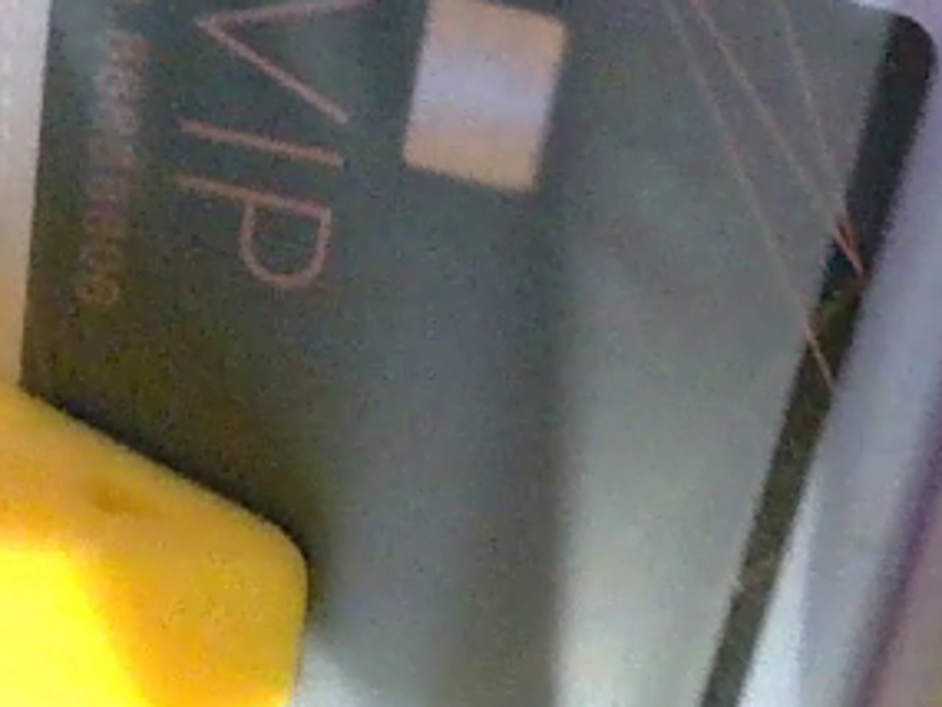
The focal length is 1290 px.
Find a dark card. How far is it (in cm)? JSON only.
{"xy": [461, 219], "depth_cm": 9.0}
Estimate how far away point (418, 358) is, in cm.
9.3
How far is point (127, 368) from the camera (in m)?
0.092
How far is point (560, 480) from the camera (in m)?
0.093
